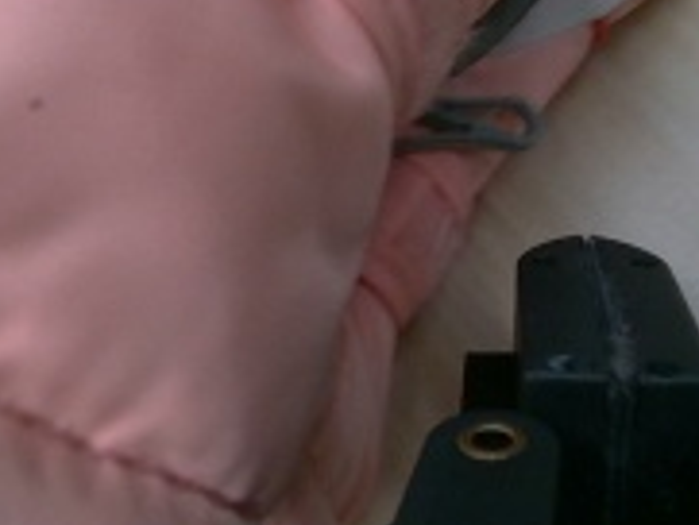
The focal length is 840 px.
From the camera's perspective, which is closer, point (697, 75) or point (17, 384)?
point (17, 384)

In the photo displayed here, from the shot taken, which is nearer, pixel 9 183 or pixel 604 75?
pixel 9 183

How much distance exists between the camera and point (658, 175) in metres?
0.133

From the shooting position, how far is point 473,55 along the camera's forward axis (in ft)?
0.441

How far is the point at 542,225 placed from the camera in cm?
13.6

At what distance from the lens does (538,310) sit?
0.084 metres

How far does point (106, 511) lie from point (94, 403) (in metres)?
0.010

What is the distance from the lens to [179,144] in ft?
0.252

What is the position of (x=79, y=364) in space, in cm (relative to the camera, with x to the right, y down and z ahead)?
(-2.3, 0.9, 7.9)

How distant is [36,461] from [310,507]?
0.030m

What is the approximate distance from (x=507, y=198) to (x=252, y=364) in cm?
7.0

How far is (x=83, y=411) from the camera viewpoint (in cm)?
8.0

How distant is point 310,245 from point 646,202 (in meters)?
0.072

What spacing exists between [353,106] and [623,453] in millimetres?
41

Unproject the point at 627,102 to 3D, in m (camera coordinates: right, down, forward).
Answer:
(0.048, -0.028, 0.140)

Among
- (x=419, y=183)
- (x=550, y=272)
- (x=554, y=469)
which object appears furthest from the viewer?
(x=419, y=183)

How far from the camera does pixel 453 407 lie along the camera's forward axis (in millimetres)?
112

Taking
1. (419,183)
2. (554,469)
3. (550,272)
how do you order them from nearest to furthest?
(554,469) < (550,272) < (419,183)

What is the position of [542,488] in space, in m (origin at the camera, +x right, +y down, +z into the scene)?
(0.015, 0.017, 0.062)

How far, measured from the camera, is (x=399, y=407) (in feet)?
0.385

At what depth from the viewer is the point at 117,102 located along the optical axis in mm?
76

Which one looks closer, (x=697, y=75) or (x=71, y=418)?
(x=71, y=418)
